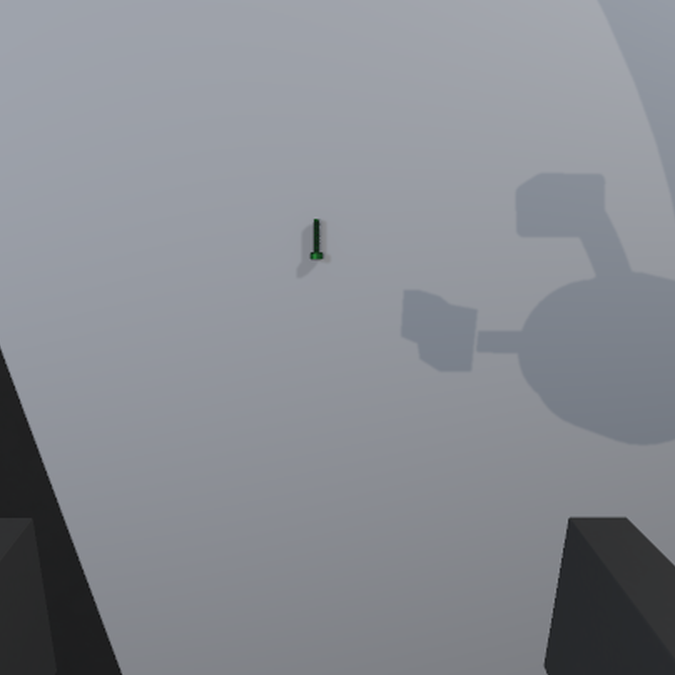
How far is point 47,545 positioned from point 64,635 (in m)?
0.229

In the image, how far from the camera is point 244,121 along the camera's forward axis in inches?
12.32

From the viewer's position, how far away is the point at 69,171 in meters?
0.316

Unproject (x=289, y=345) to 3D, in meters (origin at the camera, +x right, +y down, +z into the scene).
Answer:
(-0.029, 0.005, 0.348)

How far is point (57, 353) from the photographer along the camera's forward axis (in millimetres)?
344

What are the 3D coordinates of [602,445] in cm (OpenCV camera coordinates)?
(16.9, 6.9, 37.4)

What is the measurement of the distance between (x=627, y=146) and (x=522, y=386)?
147 millimetres

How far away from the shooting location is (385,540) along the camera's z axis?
0.388 meters

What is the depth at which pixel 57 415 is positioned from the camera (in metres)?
0.355

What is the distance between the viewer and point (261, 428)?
36.2cm

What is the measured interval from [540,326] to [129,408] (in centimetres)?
25.5

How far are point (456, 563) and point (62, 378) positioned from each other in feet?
0.931

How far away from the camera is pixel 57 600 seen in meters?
1.211

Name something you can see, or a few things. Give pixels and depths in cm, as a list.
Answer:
- bolt (316, 241): 32.7 cm

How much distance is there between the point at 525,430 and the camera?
36.9 centimetres
